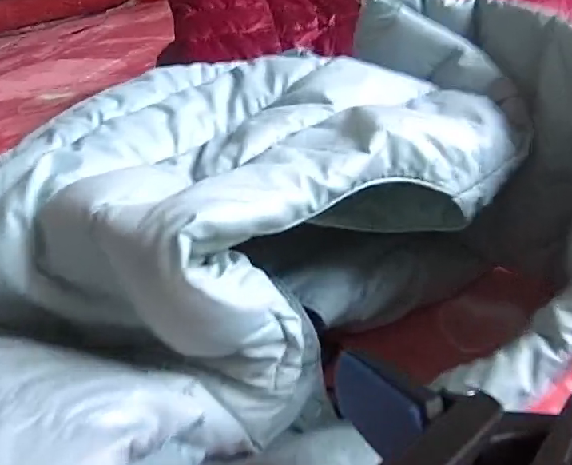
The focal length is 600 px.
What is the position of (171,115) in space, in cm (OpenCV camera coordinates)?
(-5.1, -5.3, 26.5)

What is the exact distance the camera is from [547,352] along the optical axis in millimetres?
152

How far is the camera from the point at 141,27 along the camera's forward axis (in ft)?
3.564

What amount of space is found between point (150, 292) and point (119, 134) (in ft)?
0.304

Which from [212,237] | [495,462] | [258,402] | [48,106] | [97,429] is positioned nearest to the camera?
[495,462]

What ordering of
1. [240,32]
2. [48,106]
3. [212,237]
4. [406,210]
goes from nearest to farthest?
[212,237], [406,210], [240,32], [48,106]

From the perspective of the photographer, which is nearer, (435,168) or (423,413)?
(423,413)

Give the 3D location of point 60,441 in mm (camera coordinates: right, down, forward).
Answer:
(-60, 58, 148)

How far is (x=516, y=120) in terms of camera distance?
27.4 cm

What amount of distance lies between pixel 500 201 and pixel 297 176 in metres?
0.135

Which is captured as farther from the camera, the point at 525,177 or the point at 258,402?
the point at 525,177

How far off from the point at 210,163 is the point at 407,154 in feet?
0.247

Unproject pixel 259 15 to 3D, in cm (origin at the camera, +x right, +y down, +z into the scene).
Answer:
(-1.6, -16.5, 43.7)

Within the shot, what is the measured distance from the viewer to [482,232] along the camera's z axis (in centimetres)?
29.5

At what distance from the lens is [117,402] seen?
0.546ft

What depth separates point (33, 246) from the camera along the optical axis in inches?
8.14

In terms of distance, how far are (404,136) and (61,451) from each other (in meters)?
0.164

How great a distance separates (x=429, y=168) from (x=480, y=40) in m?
0.115

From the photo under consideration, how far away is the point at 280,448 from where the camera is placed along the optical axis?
206 mm

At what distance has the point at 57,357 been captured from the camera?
187mm

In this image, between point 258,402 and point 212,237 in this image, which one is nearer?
point 212,237

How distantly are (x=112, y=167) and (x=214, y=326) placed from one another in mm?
83

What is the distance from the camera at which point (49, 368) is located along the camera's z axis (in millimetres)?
176
